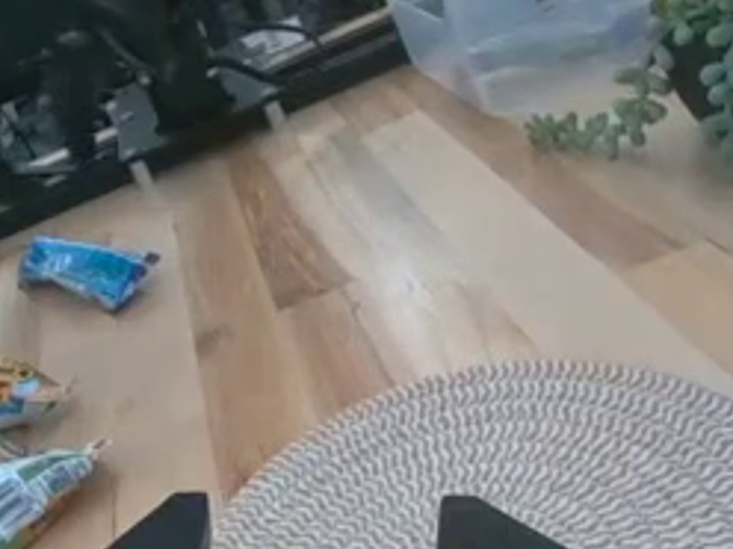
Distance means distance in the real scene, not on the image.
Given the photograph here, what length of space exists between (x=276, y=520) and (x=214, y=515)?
0.034 meters

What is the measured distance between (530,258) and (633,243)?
0.043 metres

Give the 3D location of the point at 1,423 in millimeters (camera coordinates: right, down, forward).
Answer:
(-175, 71, 440)

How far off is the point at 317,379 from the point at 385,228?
130mm

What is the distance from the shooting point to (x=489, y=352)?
38.4cm

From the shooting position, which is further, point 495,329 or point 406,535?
point 495,329

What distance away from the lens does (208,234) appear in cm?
58.5

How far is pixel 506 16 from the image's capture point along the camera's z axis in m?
0.572

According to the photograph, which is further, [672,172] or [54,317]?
[54,317]

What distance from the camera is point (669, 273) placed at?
395mm

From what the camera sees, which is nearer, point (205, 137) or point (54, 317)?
point (54, 317)

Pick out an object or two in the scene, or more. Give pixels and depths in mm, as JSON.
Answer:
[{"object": "mat", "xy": [651, 497], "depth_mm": 282}]

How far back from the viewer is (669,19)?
1.463 ft

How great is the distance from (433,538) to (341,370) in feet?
0.403

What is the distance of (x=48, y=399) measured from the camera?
0.439 meters

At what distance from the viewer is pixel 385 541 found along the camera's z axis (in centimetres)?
29.6

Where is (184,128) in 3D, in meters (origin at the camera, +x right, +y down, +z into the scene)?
(-0.137, -0.108, 0.719)

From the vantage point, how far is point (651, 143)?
498 mm
